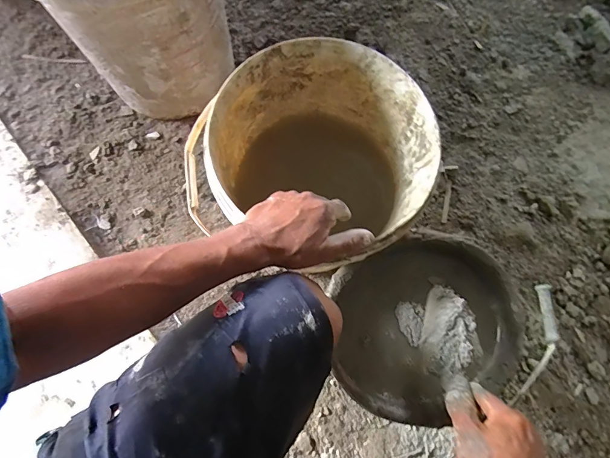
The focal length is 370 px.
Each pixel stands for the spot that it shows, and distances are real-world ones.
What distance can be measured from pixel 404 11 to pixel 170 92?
1.943 feet

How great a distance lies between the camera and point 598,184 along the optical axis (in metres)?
0.80

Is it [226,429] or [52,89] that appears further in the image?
[52,89]

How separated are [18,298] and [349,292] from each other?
416 mm

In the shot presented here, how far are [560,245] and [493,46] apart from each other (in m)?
0.48

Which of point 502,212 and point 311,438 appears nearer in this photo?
point 311,438

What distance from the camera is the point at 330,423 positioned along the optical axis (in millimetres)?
685

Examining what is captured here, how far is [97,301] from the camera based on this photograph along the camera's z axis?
1.030ft

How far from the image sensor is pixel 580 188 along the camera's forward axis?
2.624 feet

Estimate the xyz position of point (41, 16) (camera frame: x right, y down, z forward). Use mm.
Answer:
(-597, -482, 850)

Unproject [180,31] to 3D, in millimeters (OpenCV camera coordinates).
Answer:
(-204, -323, 613)

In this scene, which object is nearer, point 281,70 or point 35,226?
point 281,70

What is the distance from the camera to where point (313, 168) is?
0.78 meters

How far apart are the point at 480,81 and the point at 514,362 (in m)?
0.64

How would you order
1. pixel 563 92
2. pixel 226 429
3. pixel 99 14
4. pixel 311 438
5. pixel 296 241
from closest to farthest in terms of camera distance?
pixel 226 429
pixel 296 241
pixel 99 14
pixel 311 438
pixel 563 92

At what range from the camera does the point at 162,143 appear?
80.4cm

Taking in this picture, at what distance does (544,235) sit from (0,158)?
111.7 centimetres

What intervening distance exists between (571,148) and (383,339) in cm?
63.0

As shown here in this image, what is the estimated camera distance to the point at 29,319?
0.932 ft

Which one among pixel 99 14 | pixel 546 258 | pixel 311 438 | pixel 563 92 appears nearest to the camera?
pixel 99 14

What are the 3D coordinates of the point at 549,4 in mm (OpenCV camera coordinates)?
(590, -540, 903)

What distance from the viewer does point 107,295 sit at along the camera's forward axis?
318mm

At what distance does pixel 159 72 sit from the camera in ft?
2.20
